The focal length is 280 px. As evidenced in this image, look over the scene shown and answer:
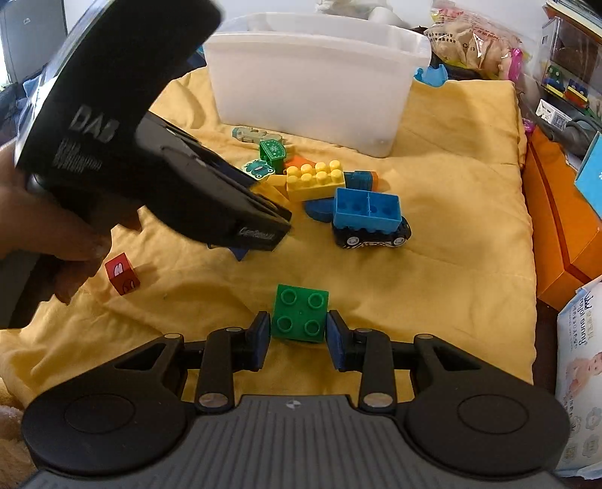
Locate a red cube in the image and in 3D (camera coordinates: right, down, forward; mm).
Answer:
(122, 278), at (-127, 18, 174)

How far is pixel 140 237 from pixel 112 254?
0.100ft

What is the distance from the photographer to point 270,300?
183 mm

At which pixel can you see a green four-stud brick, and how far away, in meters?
[300, 313], 0.139 meters

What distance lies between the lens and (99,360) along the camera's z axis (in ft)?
0.467

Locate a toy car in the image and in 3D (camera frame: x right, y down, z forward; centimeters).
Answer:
(367, 216), at (4.8, -2.6, 19.1)

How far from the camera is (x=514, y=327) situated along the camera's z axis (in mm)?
164

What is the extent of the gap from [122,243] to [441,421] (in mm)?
252

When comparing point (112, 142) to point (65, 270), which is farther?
point (65, 270)

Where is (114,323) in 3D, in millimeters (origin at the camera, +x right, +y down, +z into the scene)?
(-129, 49, 163)

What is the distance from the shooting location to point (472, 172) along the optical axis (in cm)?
28.7

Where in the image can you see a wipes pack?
[579,376]

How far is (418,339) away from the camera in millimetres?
88

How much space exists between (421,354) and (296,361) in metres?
0.094

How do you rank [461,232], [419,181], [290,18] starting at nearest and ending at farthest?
[461,232] < [419,181] < [290,18]

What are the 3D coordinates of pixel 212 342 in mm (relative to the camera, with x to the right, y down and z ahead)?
(-28, 29, 86)

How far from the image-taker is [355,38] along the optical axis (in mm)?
310

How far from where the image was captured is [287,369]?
0.153 m

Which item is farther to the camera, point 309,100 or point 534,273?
point 309,100

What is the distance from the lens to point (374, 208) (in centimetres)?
19.7

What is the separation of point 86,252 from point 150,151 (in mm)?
51
